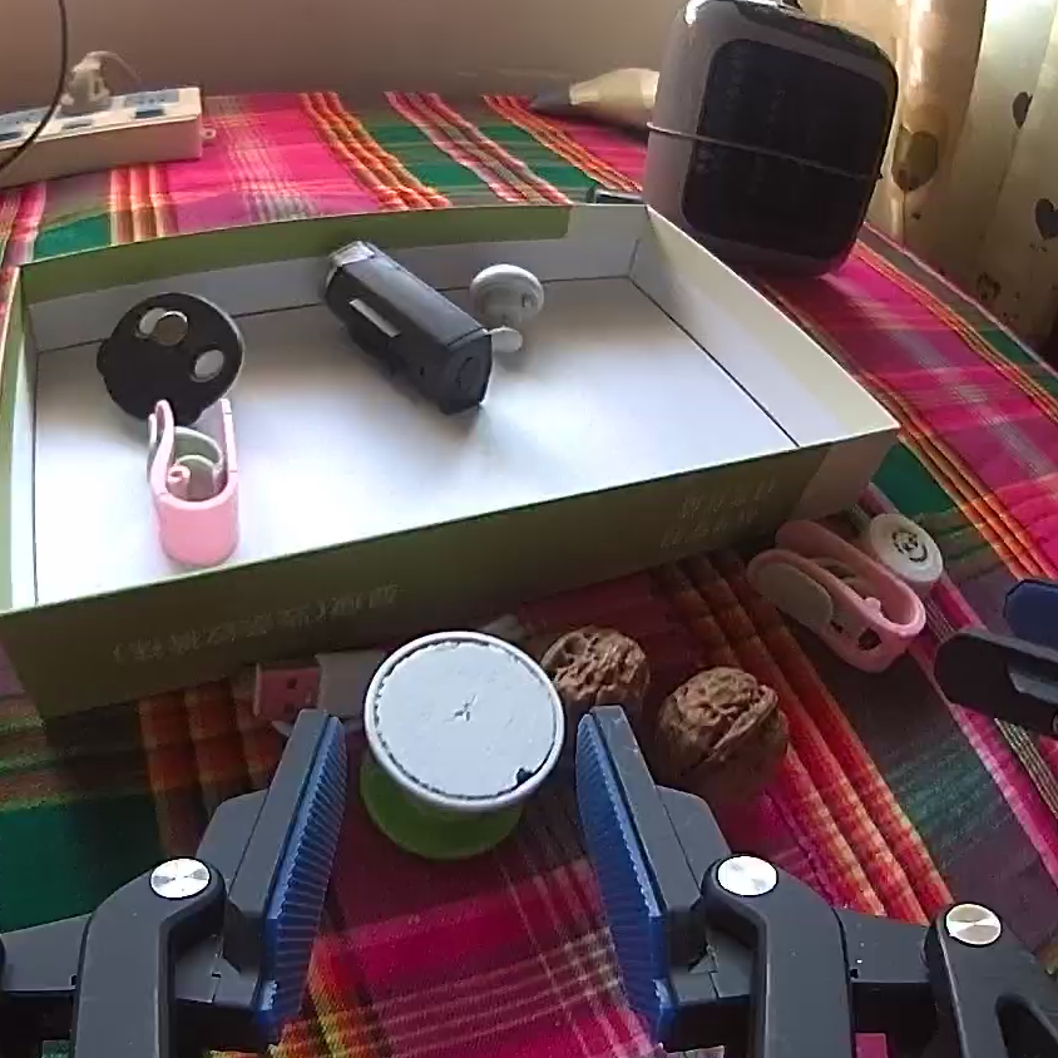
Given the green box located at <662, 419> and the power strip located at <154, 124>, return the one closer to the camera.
The green box
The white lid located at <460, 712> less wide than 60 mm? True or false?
True
